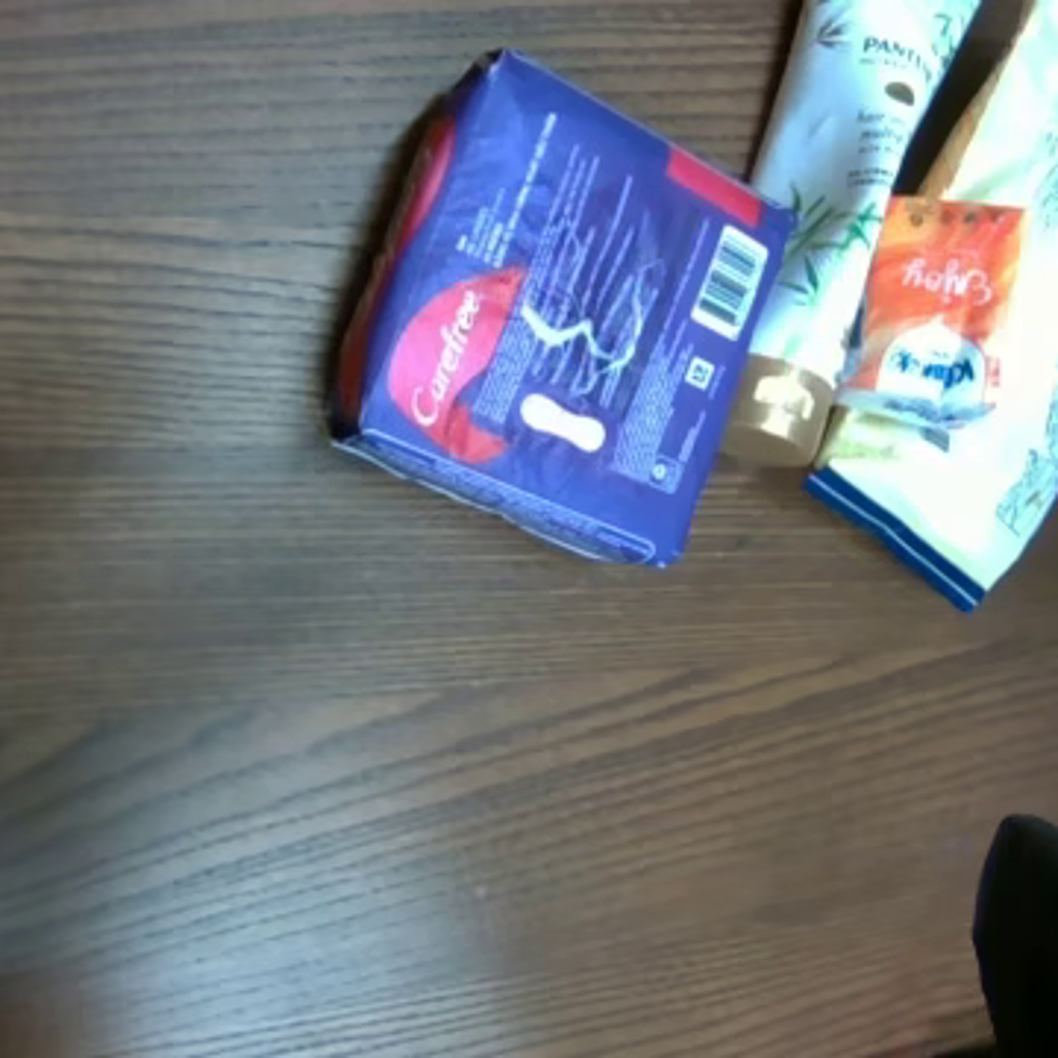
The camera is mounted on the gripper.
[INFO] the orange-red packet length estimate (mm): 78
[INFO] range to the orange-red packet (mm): 320
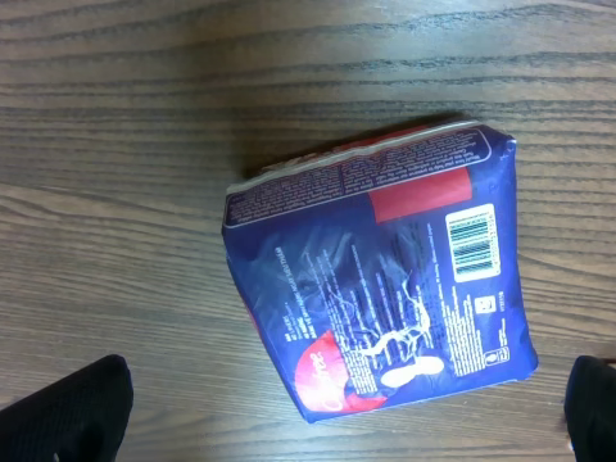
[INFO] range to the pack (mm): 160
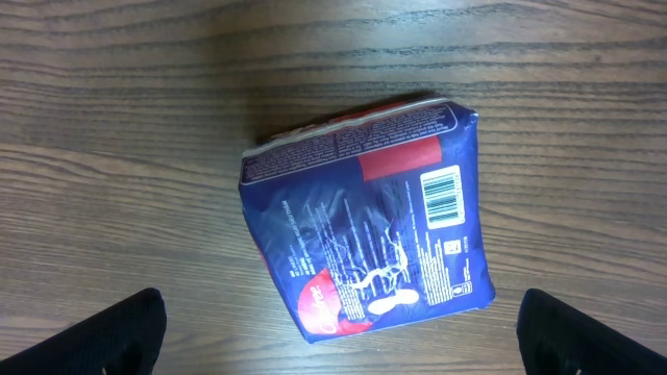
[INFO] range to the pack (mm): 160
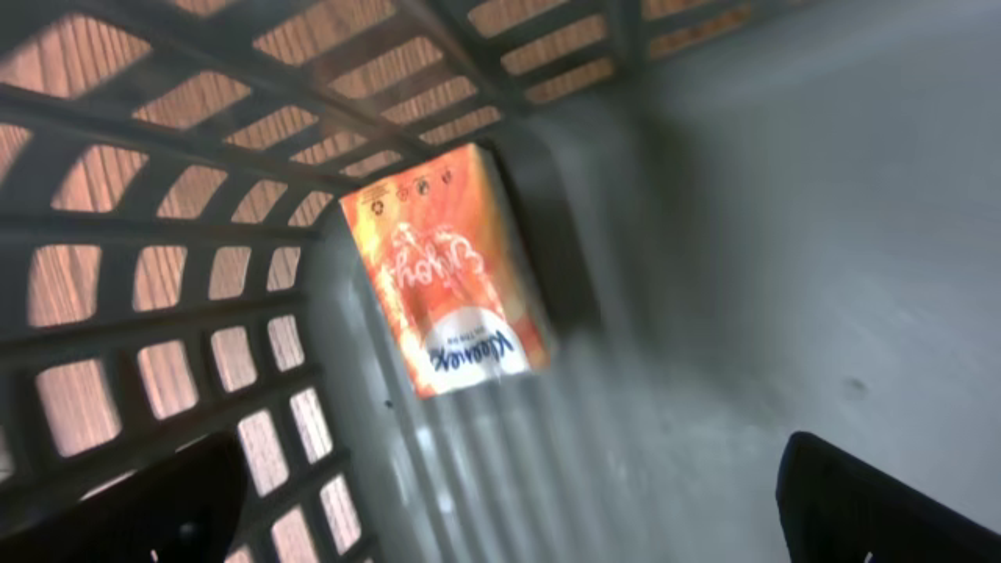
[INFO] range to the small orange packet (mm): 163
